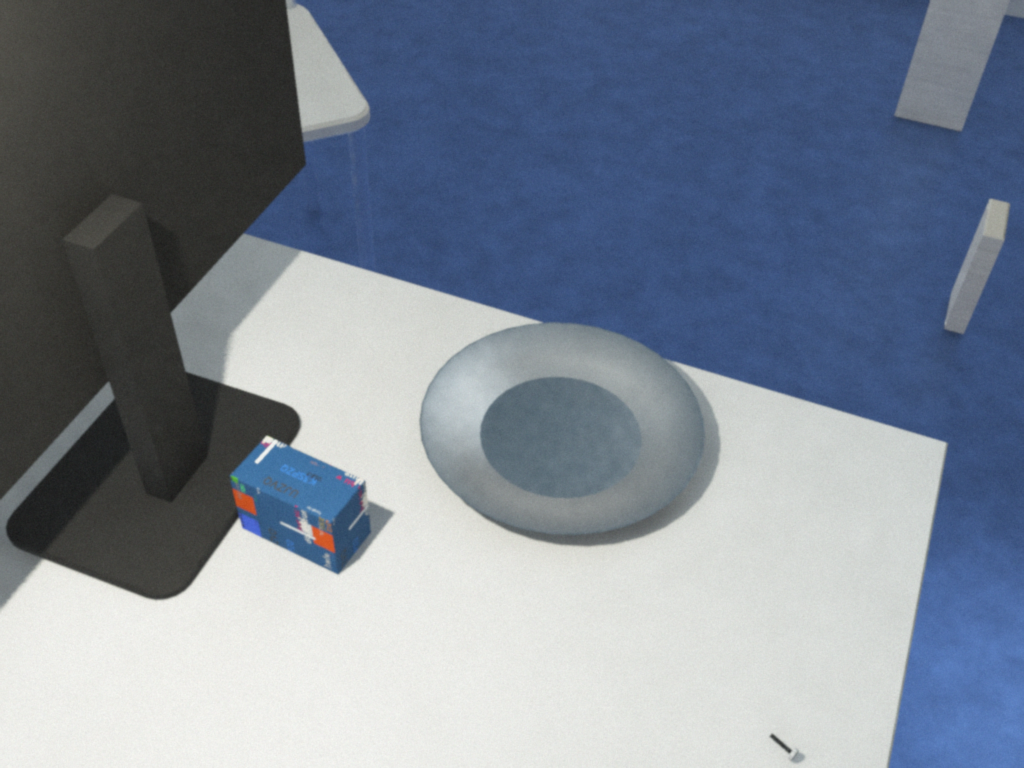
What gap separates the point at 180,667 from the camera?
83.9 cm

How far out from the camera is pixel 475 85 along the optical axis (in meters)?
2.760

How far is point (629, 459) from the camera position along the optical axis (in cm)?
98.8

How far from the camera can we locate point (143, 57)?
77.3 centimetres

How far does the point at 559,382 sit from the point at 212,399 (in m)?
0.318

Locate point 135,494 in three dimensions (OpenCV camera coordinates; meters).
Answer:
(-0.315, 0.092, 0.938)

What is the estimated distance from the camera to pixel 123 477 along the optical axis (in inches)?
37.41

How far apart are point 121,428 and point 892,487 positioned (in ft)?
2.227

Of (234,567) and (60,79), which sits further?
(234,567)

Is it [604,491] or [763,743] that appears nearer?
[763,743]

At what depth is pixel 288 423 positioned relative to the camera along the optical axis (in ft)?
3.274

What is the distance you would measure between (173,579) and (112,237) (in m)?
0.282

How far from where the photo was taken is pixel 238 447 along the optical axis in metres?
0.977

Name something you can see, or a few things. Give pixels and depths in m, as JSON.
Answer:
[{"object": "plate", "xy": [562, 428], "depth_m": 1.011}]

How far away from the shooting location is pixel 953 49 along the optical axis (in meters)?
2.550

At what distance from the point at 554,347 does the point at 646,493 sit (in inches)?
7.49

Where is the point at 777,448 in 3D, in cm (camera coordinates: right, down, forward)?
(23.8, 5.8, 100.7)
